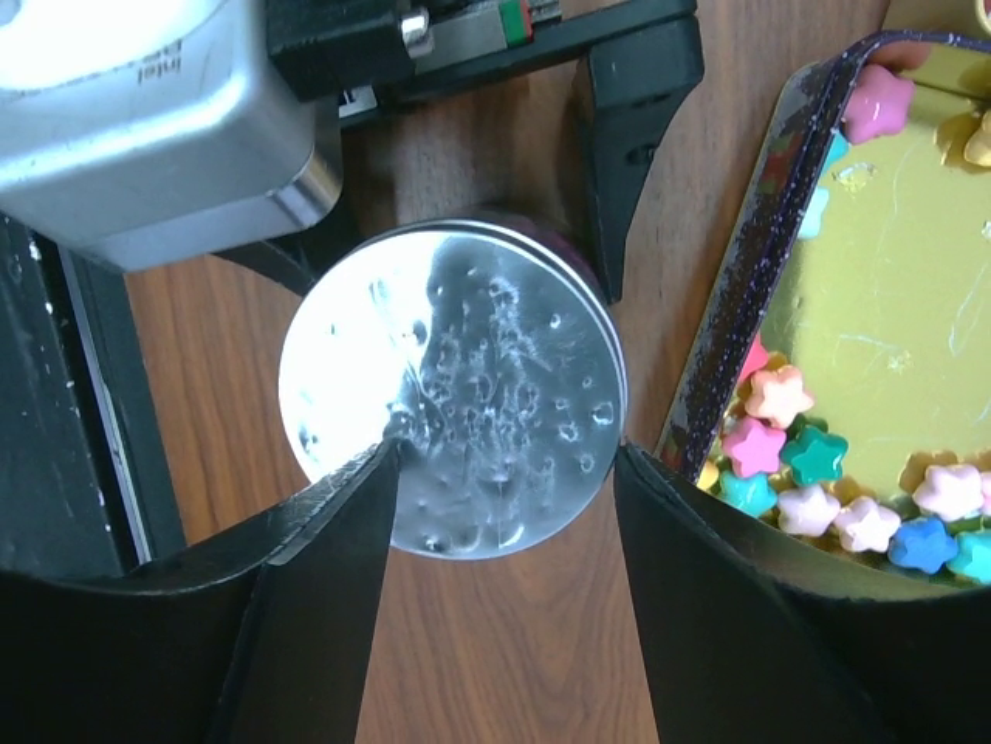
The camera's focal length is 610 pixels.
Query: Figure out the distance from the fingertips to the dimpled metal lid at column 452, row 340. I need it in millimeters. Answer in JSON.
Result: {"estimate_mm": 30}
